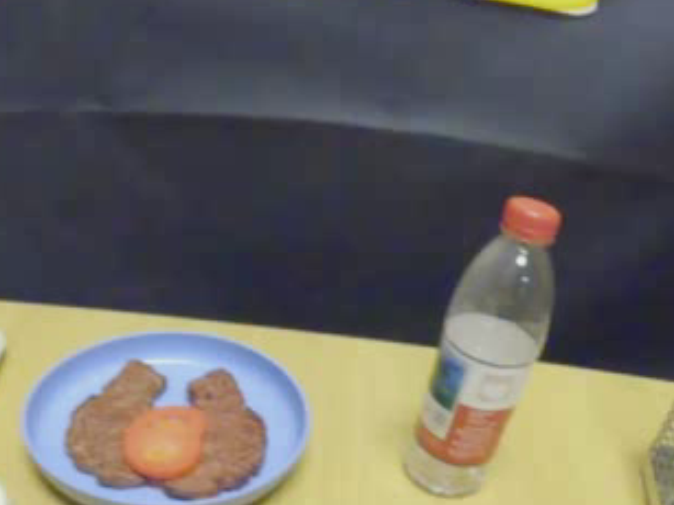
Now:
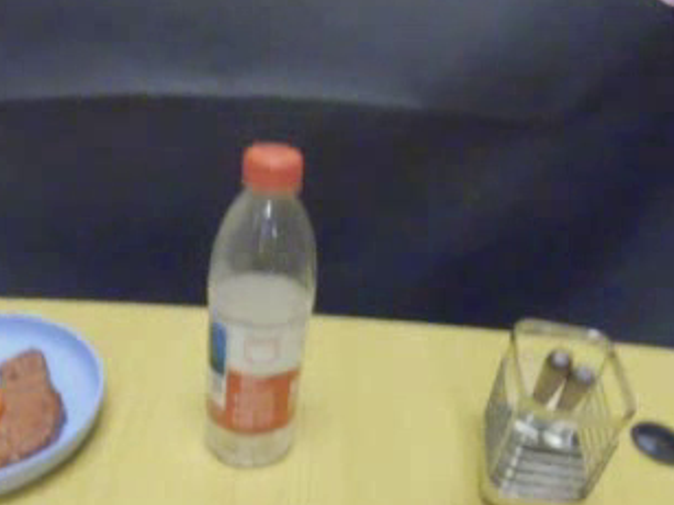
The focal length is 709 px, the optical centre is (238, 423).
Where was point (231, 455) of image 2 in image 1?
[432, 484]
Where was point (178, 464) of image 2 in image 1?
[383, 491]
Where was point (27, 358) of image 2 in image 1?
[217, 379]
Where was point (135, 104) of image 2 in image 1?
[307, 129]
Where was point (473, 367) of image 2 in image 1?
[630, 409]
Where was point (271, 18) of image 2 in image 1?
[443, 57]
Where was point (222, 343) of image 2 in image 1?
[457, 379]
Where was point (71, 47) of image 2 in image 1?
[246, 66]
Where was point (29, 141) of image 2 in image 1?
[194, 157]
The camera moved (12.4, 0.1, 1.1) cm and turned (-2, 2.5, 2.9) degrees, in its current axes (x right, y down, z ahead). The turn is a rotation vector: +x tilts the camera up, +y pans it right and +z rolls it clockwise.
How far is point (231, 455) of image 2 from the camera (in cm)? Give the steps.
Same point in image 1: (432, 484)
Lens distortion: too large to triangulate
Depth by eye ≈ 48.3 cm
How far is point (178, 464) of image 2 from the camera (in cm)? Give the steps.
Same point in image 1: (383, 491)
Lens distortion: too large to triangulate
Depth by eye ≈ 48.9 cm
